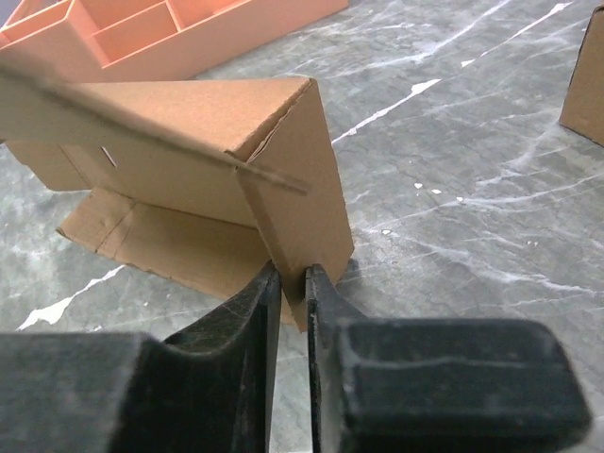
(1) Which sits closer to the camera, the spot at (531, 224) or the spot at (92, 28), in this frame?
Solution: spot at (531, 224)
(2) What distance is the spot at (96, 328) from the camera at? Answer in cm. Roughly is fine. Number only.
Solution: 22
(3) distance camera the spot at (183, 117)
Answer in cm. Roughly is fine. Number only.
Solution: 13
(4) is the spot at (43, 294) closer than 50 centimeters to the camera
Return a boolean.
Solution: true
(5) Is the spot at (32, 312) less than 10 centimeters out from the lens? Return a boolean.
Solution: false
(6) Depth estimate for the spot at (333, 64), please. Answer in cm. Roughly is fine. Number only.
Solution: 31
